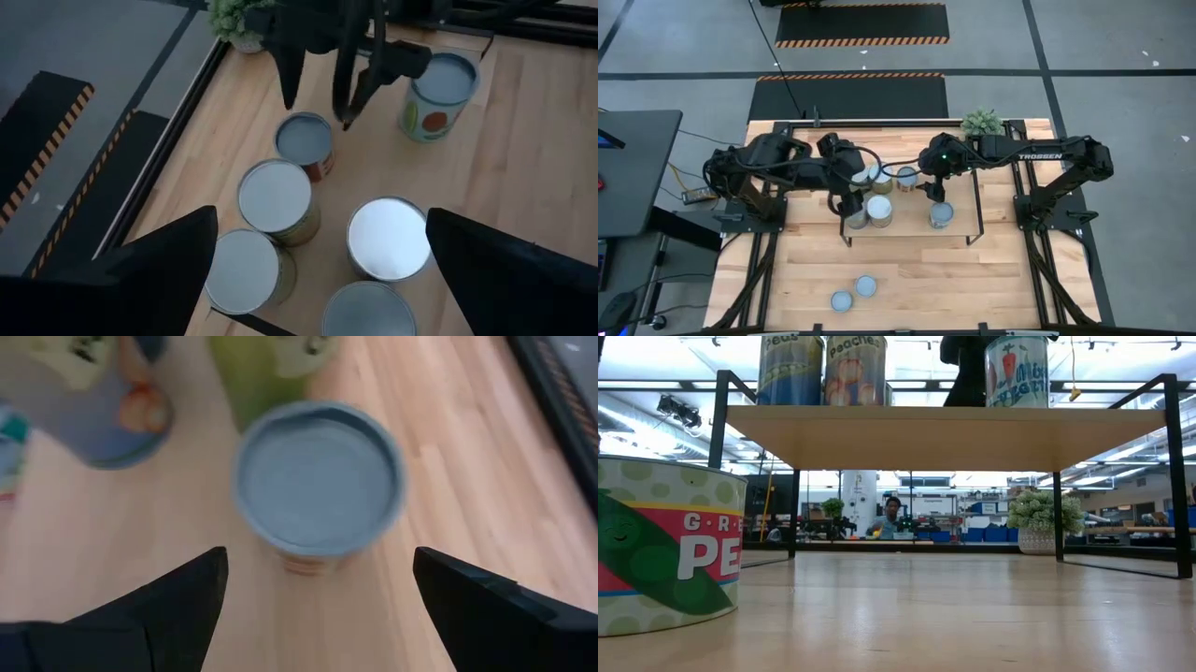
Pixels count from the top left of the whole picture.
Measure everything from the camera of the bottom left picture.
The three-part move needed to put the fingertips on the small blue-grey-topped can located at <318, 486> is 0.2 cm left, 2.2 cm up and 1.6 cm forward.
